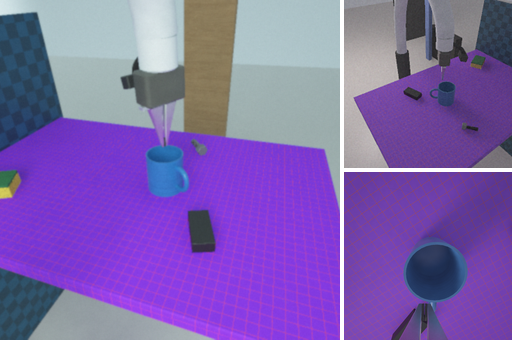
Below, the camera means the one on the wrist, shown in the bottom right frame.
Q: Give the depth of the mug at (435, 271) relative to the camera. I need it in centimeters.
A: 21.9
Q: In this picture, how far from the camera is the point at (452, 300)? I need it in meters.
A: 0.240
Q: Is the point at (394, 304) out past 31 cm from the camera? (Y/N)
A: N
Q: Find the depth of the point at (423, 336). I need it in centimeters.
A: 25.8
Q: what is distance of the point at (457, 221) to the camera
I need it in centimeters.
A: 20.3
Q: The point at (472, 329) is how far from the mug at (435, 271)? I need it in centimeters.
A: 16.9
